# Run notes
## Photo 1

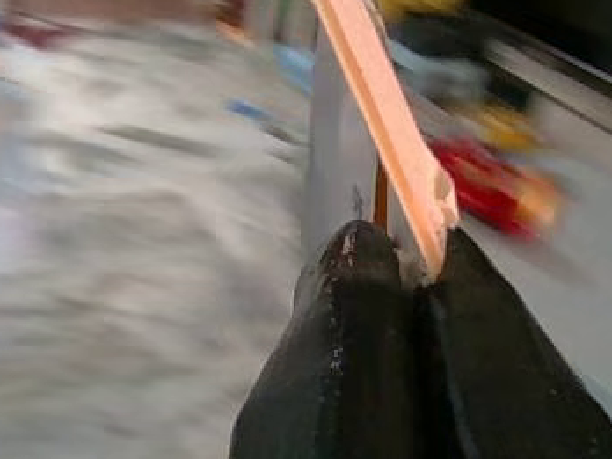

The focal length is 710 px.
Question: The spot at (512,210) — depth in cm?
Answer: 94.9

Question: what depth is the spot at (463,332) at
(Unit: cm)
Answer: 6.8

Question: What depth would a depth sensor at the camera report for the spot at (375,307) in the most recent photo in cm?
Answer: 7.1

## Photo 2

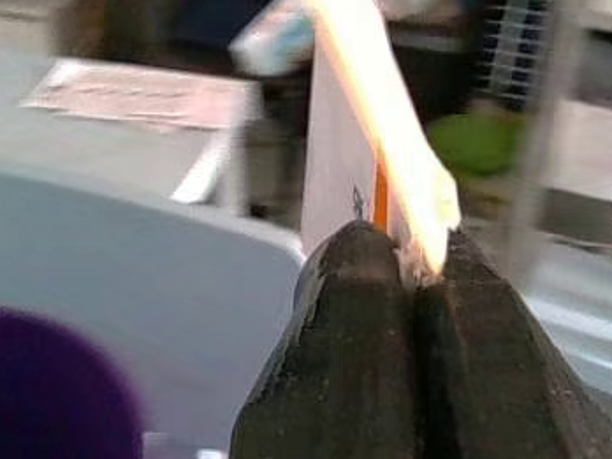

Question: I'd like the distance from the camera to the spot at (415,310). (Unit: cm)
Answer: 7.7

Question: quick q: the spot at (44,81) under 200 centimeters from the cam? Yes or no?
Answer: yes

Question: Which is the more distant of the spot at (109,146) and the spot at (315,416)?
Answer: spot at (109,146)

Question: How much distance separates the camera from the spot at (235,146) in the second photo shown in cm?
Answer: 108.1

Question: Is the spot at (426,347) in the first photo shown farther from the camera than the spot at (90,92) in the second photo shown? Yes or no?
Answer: no

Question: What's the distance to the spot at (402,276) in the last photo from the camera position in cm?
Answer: 8.1

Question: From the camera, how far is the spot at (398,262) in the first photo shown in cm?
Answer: 8.1

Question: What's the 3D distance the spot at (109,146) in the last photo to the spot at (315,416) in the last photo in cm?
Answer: 97.9

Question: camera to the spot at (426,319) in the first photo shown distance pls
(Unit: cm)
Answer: 7.2

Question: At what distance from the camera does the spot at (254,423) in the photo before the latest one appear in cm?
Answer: 6.4

